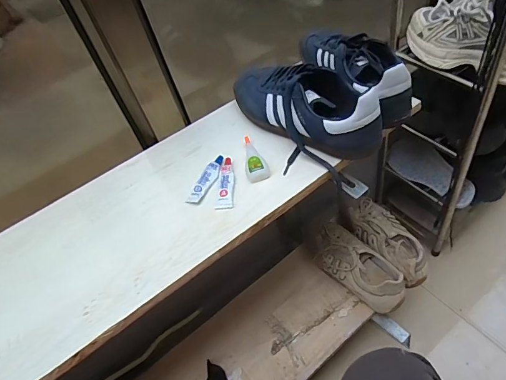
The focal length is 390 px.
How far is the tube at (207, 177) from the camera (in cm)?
55.8
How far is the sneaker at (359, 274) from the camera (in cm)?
85.0
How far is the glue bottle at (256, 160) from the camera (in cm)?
57.5
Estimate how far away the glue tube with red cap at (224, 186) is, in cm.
55.2
